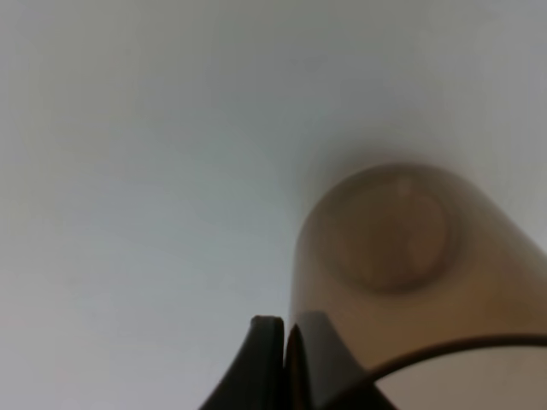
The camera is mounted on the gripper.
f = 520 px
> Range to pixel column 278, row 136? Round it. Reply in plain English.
Pixel column 278, row 136 sits about 17cm away.
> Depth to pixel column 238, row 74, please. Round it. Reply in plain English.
Pixel column 238, row 74 sits about 16cm away.
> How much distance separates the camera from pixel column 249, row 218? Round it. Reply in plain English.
I'd estimate 18cm.
